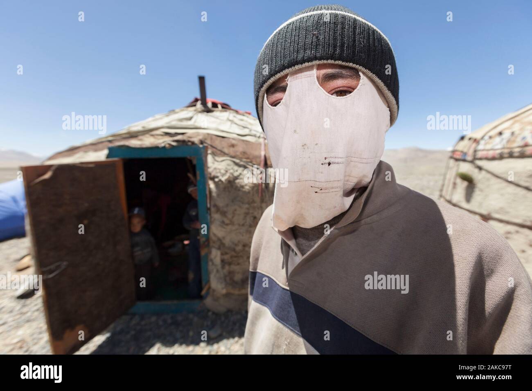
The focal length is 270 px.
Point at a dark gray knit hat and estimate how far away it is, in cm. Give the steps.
Location: (329, 47)
Opposite edges: (262, 47), (393, 56)
Size in pixels = √((393 − 262)² + (56 − 47)²) = 131 px
Real size ≈ 20.6 cm
Distance = focal length × real size / size in pixels = 270 × 20.6 / 131 = 42.5 cm
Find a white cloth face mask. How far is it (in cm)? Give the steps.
Location: (322, 147)
Opposite edges: (296, 225), (360, 73)
Size in pixels = √((360 − 296)² + (225 − 73)²) = 165 px
Real size ≈ 24.8 cm
Distance = focal length × real size / size in pixels = 270 × 24.8 / 165 = 40.6 cm
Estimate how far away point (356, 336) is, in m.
0.382
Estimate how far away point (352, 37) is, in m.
0.407
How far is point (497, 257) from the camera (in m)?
0.354
